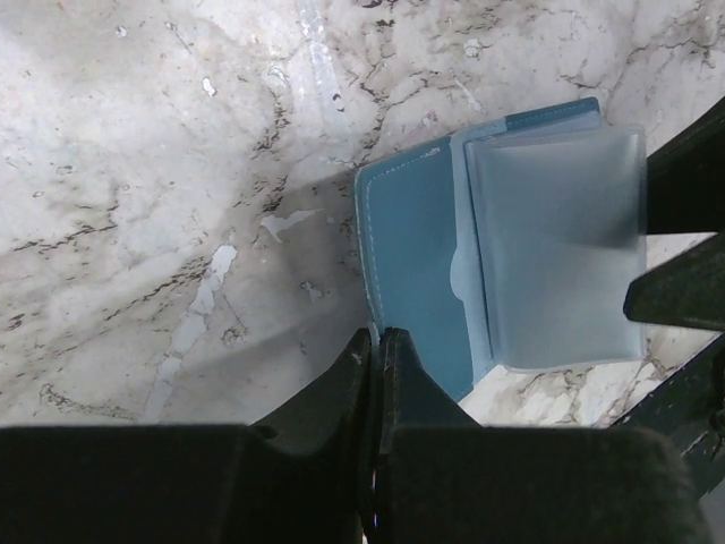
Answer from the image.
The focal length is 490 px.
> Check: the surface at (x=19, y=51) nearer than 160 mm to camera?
yep
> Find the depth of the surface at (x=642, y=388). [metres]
0.284 m
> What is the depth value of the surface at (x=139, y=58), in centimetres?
13.4 cm
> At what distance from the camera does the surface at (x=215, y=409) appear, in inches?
6.3 in
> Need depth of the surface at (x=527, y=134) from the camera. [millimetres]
182 mm
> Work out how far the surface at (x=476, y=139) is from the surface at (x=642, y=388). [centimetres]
20.4 cm
